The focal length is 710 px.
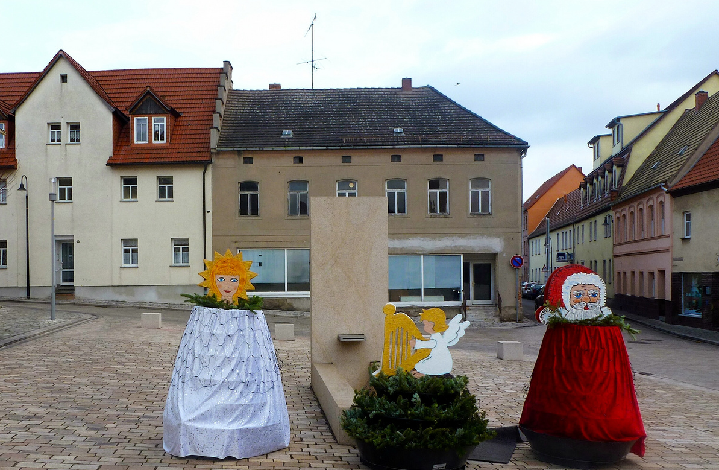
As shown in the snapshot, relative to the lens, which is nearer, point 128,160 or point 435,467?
point 435,467

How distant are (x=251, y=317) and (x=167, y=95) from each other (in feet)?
99.2

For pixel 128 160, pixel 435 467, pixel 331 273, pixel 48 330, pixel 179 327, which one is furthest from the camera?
pixel 128 160

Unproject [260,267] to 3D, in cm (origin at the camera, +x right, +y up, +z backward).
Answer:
(-464, -152, -3291)

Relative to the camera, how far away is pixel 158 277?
3193cm

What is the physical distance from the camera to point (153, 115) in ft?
107

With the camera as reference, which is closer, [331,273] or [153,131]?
[331,273]

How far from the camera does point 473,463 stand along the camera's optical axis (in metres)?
6.77

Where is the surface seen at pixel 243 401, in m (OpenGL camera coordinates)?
(-1.10, -1.57, -6.59)

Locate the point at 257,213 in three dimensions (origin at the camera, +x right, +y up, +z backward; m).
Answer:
(-4.76, 1.01, -32.65)

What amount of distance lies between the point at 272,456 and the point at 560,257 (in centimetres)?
2287

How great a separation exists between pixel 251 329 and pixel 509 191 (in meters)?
27.2

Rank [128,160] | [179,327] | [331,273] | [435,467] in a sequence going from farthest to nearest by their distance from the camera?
[128,160], [179,327], [331,273], [435,467]

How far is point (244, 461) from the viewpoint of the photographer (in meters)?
6.54

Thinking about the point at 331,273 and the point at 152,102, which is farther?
the point at 152,102

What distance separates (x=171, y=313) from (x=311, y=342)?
19.5 m

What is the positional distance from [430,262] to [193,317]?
26244mm

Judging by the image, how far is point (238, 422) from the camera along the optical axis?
6611 mm

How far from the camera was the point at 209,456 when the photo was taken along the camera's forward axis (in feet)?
21.4

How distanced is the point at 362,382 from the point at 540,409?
375 centimetres

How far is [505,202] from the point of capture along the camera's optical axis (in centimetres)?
3266

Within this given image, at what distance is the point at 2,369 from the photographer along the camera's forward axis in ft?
37.6

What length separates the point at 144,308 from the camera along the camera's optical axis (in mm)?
30022
